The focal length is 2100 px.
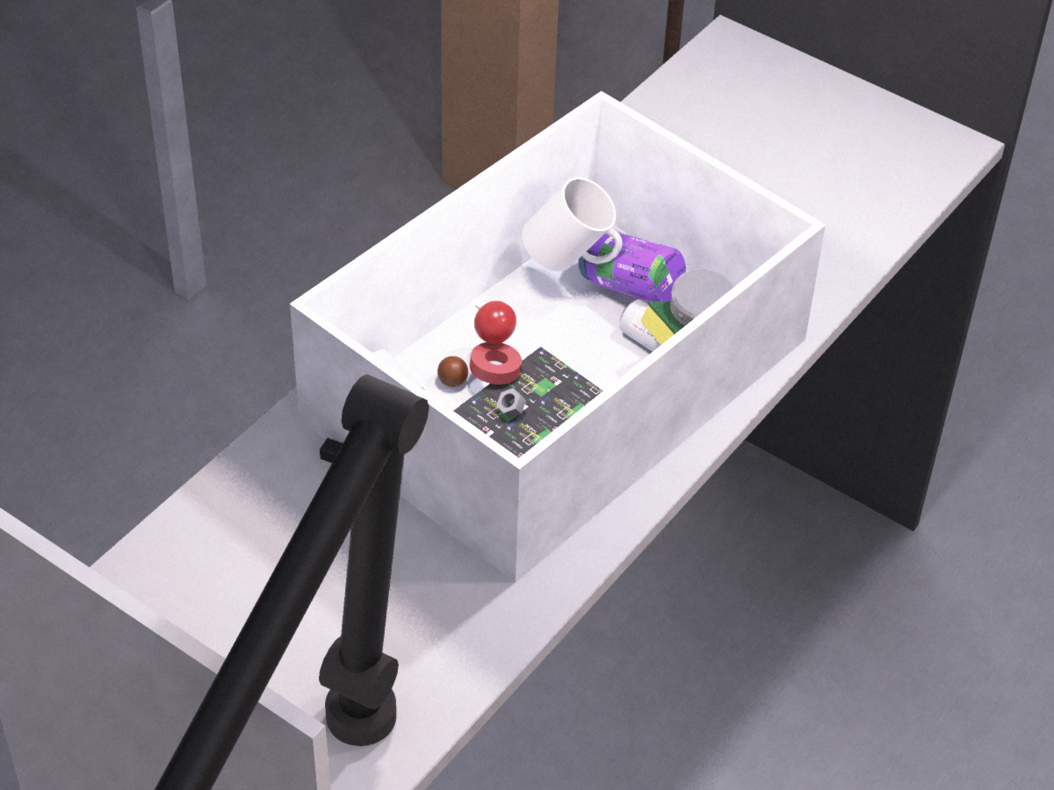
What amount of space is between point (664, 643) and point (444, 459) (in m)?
1.26

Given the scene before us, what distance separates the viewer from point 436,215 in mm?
2810

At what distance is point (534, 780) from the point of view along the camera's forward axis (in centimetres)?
356.8

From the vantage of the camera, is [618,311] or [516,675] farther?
[618,311]

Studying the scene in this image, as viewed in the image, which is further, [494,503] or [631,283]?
[631,283]

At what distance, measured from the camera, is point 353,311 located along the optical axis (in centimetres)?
277.9

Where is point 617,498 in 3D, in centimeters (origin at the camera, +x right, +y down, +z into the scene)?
(11.9, 13.6, 276.2)

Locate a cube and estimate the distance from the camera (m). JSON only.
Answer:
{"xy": [329, 449], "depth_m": 2.776}

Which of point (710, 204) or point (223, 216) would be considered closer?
point (710, 204)

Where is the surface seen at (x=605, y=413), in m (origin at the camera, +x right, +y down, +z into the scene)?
(0.097, 0.023, 2.601)

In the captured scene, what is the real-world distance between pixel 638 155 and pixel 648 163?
19 millimetres

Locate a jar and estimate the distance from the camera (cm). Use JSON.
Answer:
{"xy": [635, 268], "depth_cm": 291.3}

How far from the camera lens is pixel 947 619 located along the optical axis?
3.82 meters

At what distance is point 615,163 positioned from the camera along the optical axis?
3.04 metres

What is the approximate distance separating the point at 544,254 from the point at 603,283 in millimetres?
109

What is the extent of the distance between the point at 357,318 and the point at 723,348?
487 mm

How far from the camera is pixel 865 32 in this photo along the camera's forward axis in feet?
10.86

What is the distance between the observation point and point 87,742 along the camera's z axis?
99.74 inches

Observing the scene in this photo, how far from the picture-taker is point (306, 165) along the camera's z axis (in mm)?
4626
